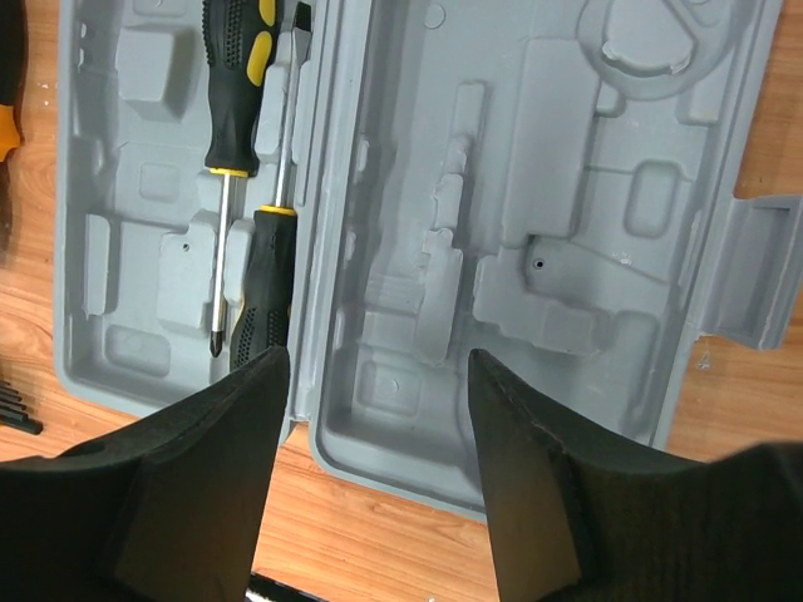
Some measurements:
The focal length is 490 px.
Robot, how far forward along the gripper's axis is the screwdriver at (241, 28) from your fingertips? 0.102 metres
how far left-right is the grey case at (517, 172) relative to the hand 0.047 metres right
Is the gripper more to the left than the screwdriver at (241, 28) is? No
The grey case: how far in front of the fingers, along the direction the hand points? 0.056 metres
